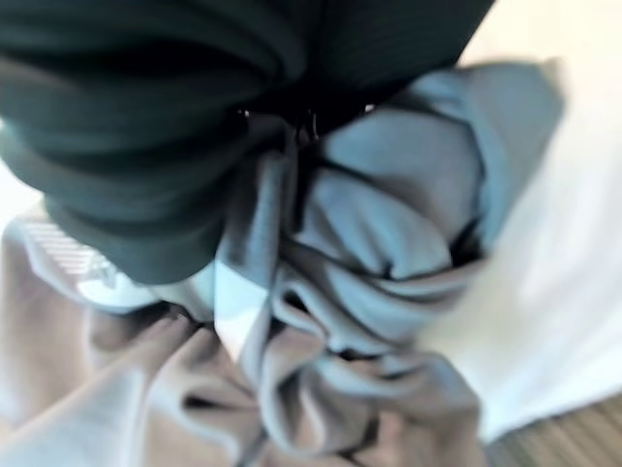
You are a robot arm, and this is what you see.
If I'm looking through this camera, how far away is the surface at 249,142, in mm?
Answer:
I'd estimate 76mm.
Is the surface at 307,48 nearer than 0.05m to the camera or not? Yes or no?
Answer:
no
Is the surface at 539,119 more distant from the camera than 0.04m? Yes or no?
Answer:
yes
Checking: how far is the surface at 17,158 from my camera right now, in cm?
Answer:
Close to 6.4cm.
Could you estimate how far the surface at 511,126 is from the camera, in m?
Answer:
About 0.098m.
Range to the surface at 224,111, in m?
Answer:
The surface at 224,111 sits about 0.073m away.
